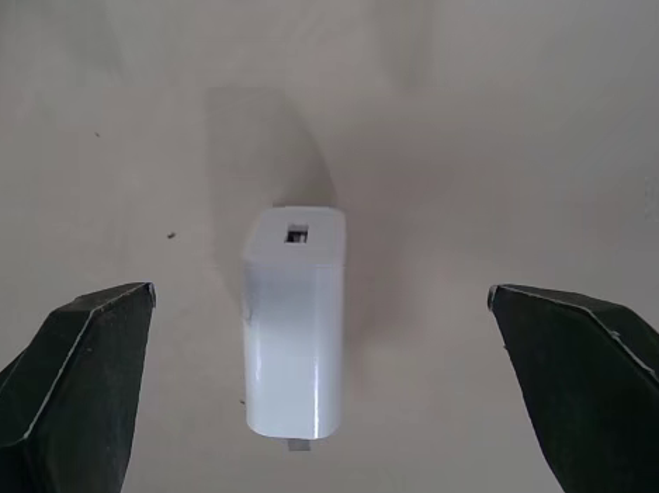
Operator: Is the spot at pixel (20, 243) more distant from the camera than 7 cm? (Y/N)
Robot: Y
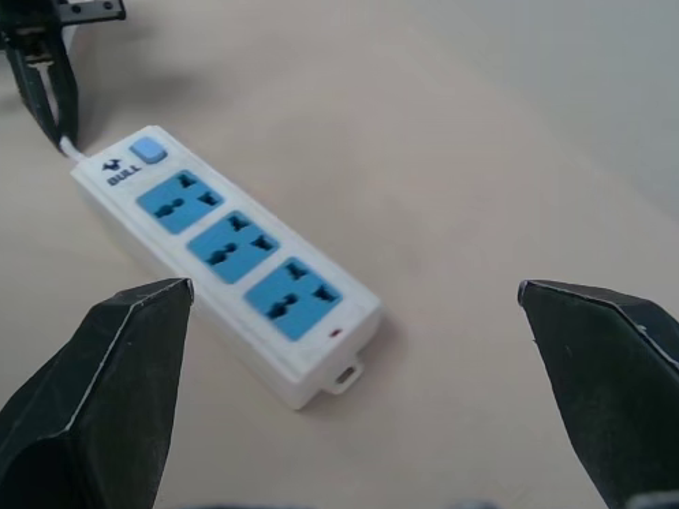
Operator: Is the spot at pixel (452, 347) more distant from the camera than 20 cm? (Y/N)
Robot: Y
